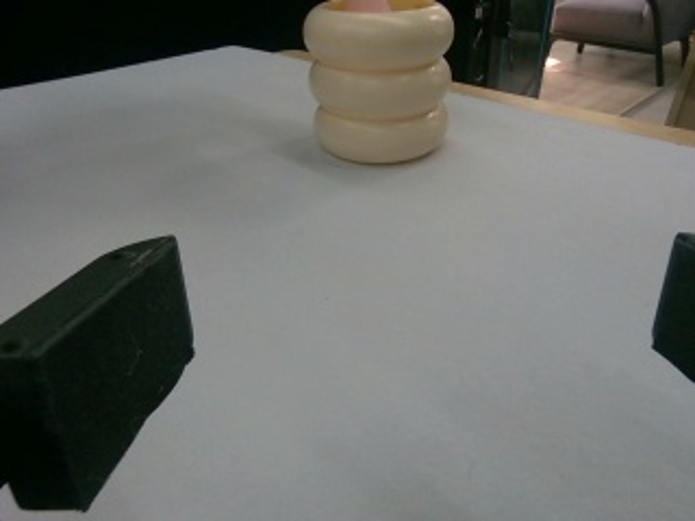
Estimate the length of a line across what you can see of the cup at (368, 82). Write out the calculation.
Real span ~ 9.6 cm
Endpoints: (309, 82), (448, 82)
Apparent span = 448 - 309 = 139 px
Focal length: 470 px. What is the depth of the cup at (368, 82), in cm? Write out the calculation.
Distance from the camera = focal length * real span / apparent span = 470 * 9.6 / 139 = 32.5 cm
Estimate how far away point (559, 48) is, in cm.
386.1
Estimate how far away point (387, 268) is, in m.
0.240
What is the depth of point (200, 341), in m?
0.200
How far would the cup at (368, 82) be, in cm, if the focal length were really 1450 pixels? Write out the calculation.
Distance from the camera = focal length * real span / apparent span = 1450 * 9.6 / 139 = 100.1 cm
